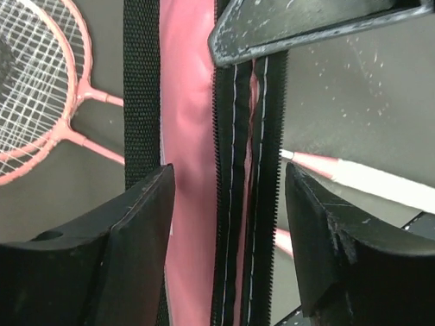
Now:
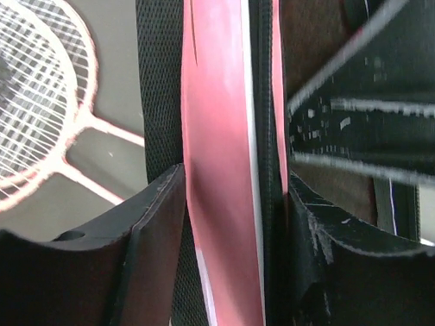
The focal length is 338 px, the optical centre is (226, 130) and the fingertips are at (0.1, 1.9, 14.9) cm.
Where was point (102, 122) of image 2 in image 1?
[100, 92]
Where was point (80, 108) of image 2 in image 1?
[80, 81]
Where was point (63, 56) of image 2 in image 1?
[60, 36]
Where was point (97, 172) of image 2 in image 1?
[99, 137]
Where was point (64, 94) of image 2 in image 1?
[65, 70]
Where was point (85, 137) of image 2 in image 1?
[85, 107]
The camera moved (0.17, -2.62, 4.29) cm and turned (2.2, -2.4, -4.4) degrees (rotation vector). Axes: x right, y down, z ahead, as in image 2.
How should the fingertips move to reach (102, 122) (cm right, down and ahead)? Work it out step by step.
Same point in image 1: (100, 92)
Lens distortion: small
Without the rotation = (100, 92) rotated by (-2.2, 2.4, 4.4) degrees = (119, 97)
Disparity in y = 97 - 122 = -25 px
Pixels from centre = 97 - 130 = -33 px
Depth = (focal length · move down - pixels from centre · move ahead) / disparity = (338 · (-2.62) - (-33) · 4.29) / (-25) = (-885.56 - (-141.57)) / (-25) = -743.99 / (-25) = 29.8 cm
Right of the camera = (x - centre x) · depth / focal length = (102 - 226) · 29.8 / 338 = -10.9 cm
Down from the camera = (y - centre y) · depth / focal length = (122 - 130) · 29.8 / 338 = -0.7 cm
Offset = (right, down, depth) - fingertips = (-10.9, -0.7, 29.8) - (0.1, 1.9, 14.9) = (-11.0, -2.6, 14.9) cm
Between the fingers? no
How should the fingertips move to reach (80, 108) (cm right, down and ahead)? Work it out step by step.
Same point in image 1: (80, 81)
Lens distortion: small
Without the rotation = (80, 81) rotated by (-2.2, 2.4, 4.4) degrees = (101, 85)
Disparity in y = 85 - 108 = -23 px
Pixels from centre = 85 - 130 = -45 px
Depth = (focal length · move down - pixels from centre · move ahead) / disparity = (338 · (-2.62) - (-45) · 4.29) / (-23) = (-885.56 - (-193.05)) / (-23) = -692.51 / (-23) = 30.1 cm
Right of the camera = (x - centre x) · depth / focal length = (80 - 226) · 30.1 / 338 = -13.0 cm
Down from the camera = (y - centre y) · depth / focal length = (108 - 130) · 30.1 / 338 = -2.0 cm
Offset = (right, down, depth) - fingertips = (-13.0, -2.0, 30.1) - (0.1, 1.9, 14.9) = (-13.1, -3.9, 15.2) cm
Between the fingers? no
